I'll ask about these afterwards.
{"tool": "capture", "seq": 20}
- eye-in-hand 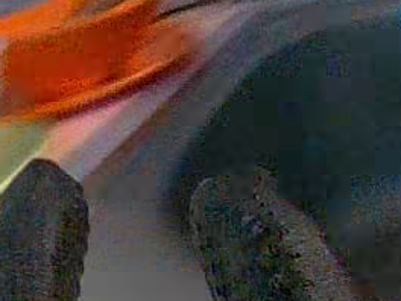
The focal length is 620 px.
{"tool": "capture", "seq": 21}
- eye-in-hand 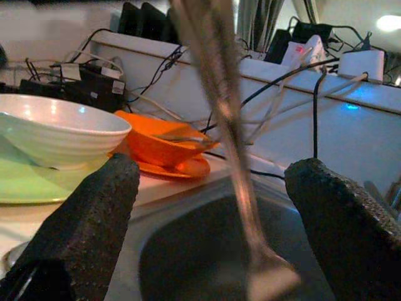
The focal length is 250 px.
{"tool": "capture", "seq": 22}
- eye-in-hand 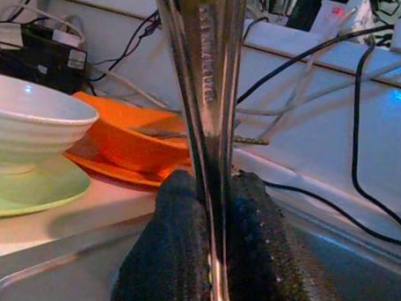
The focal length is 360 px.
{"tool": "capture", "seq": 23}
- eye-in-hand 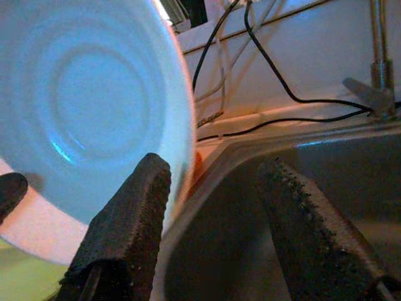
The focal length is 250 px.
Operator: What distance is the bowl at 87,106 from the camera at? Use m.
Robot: 0.160
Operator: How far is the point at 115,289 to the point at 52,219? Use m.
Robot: 0.130
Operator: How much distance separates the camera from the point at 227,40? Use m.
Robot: 0.459
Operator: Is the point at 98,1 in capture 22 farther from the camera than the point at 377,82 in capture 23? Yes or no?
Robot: yes
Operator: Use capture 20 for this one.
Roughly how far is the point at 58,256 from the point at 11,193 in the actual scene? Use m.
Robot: 0.020
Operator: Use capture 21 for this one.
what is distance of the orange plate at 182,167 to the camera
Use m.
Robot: 0.433
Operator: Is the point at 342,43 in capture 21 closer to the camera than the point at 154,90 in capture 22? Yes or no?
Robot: yes
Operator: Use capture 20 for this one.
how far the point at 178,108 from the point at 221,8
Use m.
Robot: 0.220
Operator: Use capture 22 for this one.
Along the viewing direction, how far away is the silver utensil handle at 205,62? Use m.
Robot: 0.079
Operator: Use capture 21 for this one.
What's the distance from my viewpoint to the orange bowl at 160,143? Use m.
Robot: 0.366
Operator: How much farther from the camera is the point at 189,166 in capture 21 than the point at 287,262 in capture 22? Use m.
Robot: 0.377
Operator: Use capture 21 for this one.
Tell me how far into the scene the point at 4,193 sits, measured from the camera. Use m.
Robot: 0.225
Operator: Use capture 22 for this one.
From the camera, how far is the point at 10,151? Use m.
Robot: 0.267
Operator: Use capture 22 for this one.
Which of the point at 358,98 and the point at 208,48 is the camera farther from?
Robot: point at 358,98
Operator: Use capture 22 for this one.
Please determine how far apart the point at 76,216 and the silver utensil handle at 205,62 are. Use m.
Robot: 0.232
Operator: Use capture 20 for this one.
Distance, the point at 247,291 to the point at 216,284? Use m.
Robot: 0.014
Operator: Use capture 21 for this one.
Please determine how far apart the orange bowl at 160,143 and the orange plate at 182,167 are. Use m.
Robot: 0.084
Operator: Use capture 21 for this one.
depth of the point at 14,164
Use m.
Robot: 0.284
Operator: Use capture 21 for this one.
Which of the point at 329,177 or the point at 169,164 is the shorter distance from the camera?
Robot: point at 329,177
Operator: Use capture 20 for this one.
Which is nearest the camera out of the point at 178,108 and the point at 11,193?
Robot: point at 11,193
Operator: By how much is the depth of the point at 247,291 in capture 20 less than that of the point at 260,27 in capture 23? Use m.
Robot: 0.347
